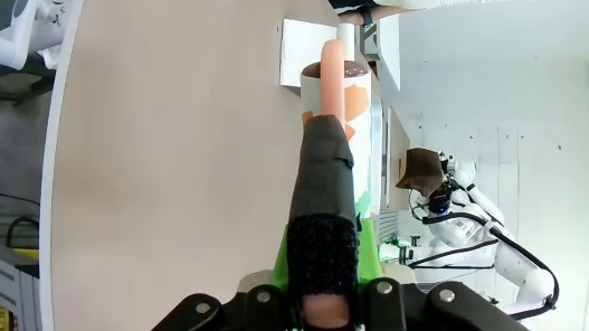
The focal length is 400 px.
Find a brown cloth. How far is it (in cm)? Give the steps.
Location: (424, 176)
Edge pixels: (417, 189), (430, 150)
Apparent size = sqrt((430 - 417)**2 + (189 - 150)**2) = 41 px
Real size ~ 13.2 cm
Depth = focal length * real size / apparent size = 400 * 13.2 / 41 = 128.8 cm
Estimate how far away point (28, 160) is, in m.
0.939
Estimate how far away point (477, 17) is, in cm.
324.0
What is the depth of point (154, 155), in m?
0.322
